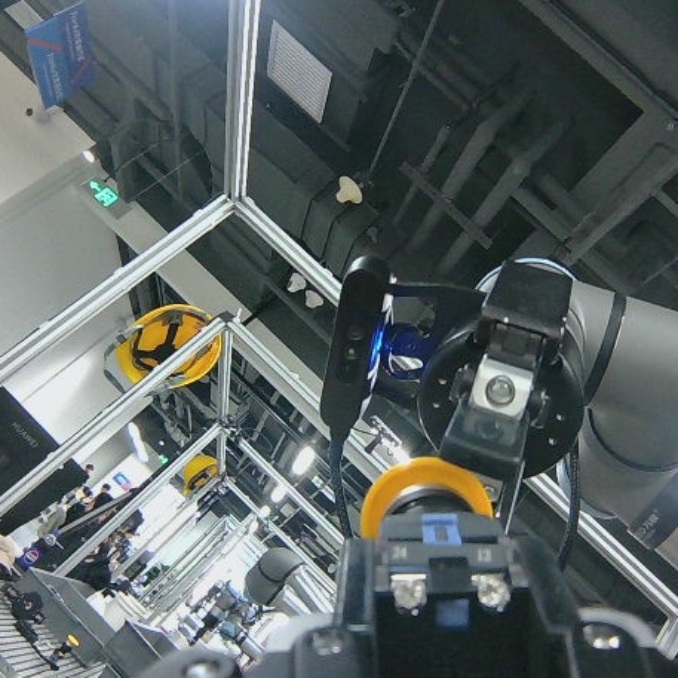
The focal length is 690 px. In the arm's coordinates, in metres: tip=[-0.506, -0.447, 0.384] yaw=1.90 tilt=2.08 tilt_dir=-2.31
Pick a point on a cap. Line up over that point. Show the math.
Cap: pixel (428, 494)
Spot straight below the gripper: (442, 579)
Gap right in the image ≈ -0.019 m
Gap up in the image ≈ 0.018 m
Image right, in the arm's axes = (cos(yaw), sin(yaw)) = (cos(1.90), sin(1.90)) = (-0.323, 0.946)
Image up, in the arm's axes = (-sin(yaw), cos(yaw)) = (-0.946, -0.323)
Move = gap right · image right + gap up · image up = -0.019 · (-0.323, 0.946) + 0.018 · (-0.946, -0.323) = (-0.011, -0.024) m
Target = tip + move = (-0.506, -0.447) + (-0.011, -0.024) = (-0.517, -0.471) m
Length of the move = √((-0.011)² + (-0.024)²) = 0.026 m
Lined up before moving (within 0.02 m)? 0.026 ≥ 0.02, so no
